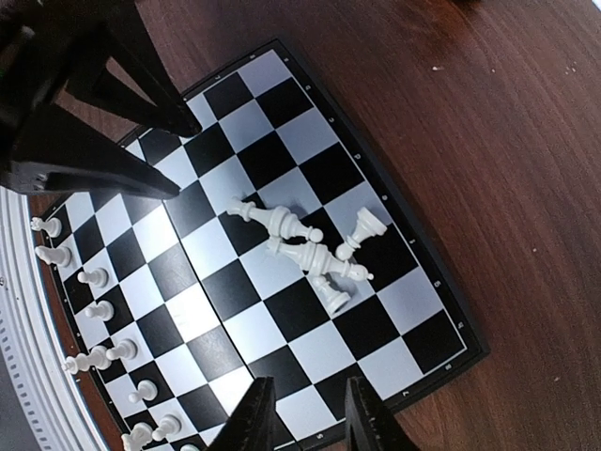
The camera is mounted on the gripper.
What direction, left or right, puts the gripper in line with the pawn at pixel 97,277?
Left.

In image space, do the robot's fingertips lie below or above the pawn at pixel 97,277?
Below.

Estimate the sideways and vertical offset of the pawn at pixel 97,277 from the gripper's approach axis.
Left by 6.4 in, down by 1.3 in.

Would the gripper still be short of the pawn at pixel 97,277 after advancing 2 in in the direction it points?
Yes.

